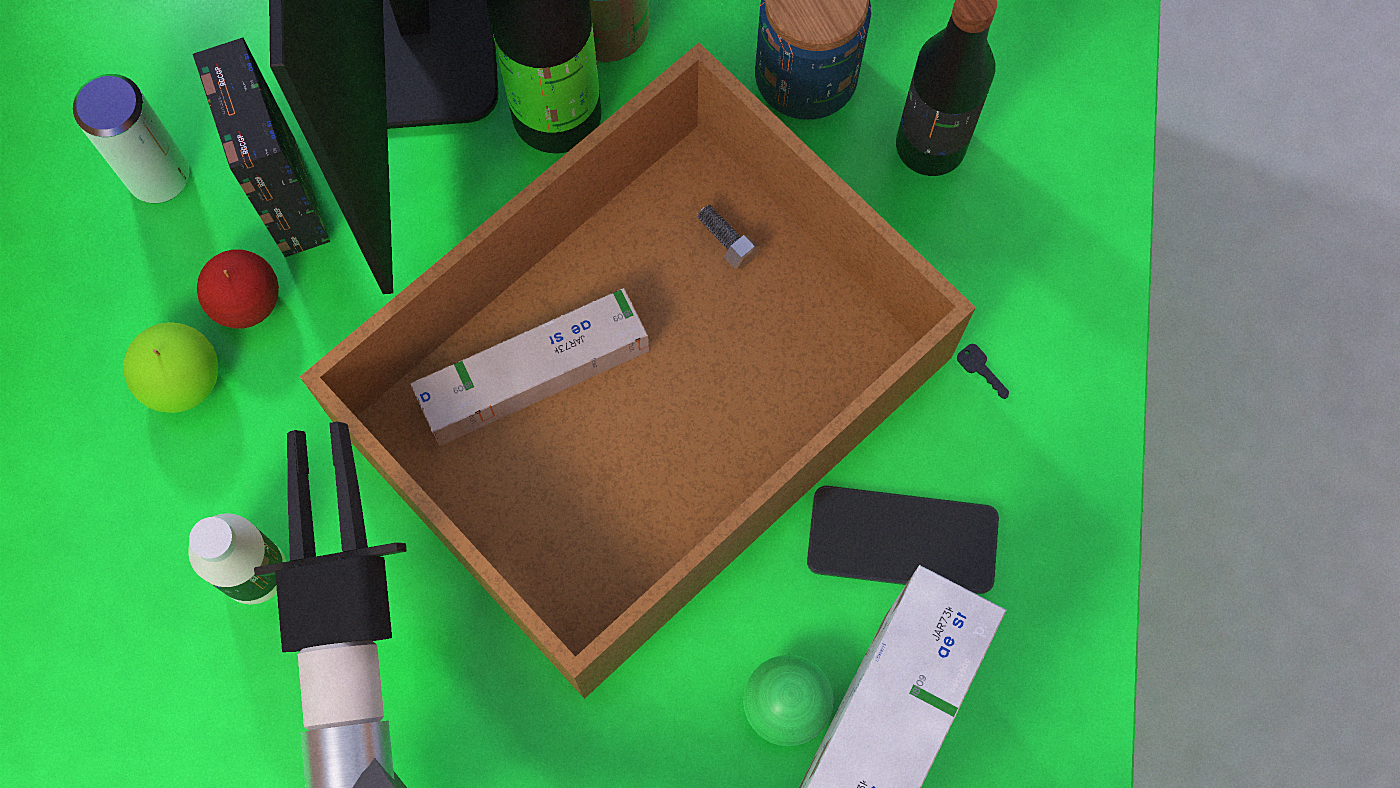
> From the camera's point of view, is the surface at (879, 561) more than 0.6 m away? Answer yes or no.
Yes.
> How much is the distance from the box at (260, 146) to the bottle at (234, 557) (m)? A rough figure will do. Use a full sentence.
The box at (260, 146) and the bottle at (234, 557) are 0.3 m apart.
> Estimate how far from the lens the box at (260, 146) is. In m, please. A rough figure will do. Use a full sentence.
In this image, the depth of the box at (260, 146) is roughly 1.2 m.
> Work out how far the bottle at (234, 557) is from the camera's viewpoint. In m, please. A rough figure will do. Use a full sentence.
As far as I can tell, the bottle at (234, 557) is 1.2 m from the camera.
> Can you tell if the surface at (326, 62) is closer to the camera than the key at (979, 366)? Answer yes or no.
Yes.
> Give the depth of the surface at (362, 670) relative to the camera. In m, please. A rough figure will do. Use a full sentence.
The camera sees the surface at (362, 670) at a depth of 1.1 m.
